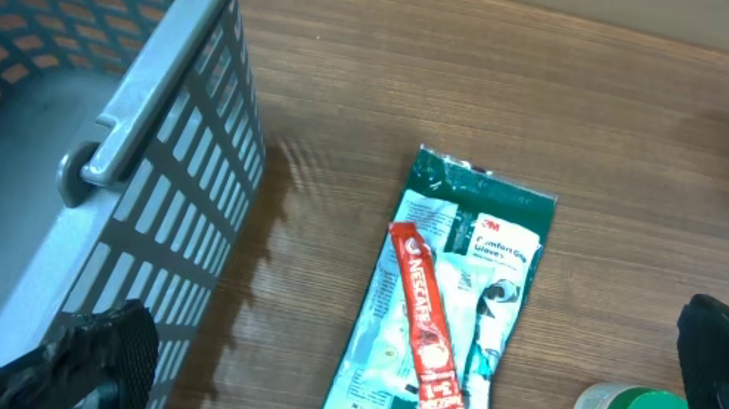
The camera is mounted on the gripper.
Input: how far do I still have to push forward to be even with the grey basket @ x=111, y=139
Use cm. A rough figure will do.
Output: 7 centimeters
Input: Does the end effector need a leftward or rightward shift to align with the grey basket @ x=111, y=139?
Output: left
